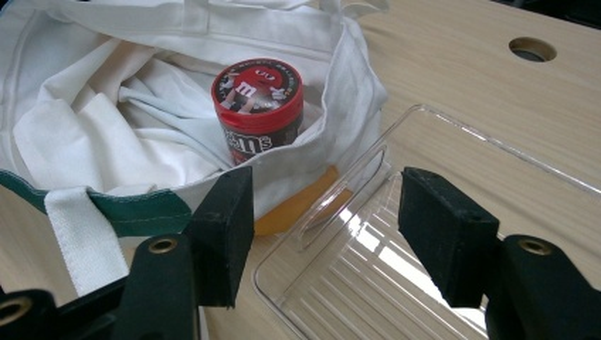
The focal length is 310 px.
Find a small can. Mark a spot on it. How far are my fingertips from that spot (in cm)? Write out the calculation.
Where the fingertips would meet: pixel (324, 193), depth ≈ 11.2 cm
Small can: pixel (257, 87), depth ≈ 21.0 cm
Forward = object depth − fingertip depth = 21.0 − 11.2 = 9.8 cm
Right of the fingertips ≈ -3.8 cm
Down from the fingertips ≈ -6.5 cm
Distance = √(forward² + right² + down²) = √(9.8² + (-3.8)² + (-6.5)²) = 12.4 cm
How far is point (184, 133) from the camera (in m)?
0.272
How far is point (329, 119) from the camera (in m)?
0.154
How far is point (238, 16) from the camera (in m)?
0.284
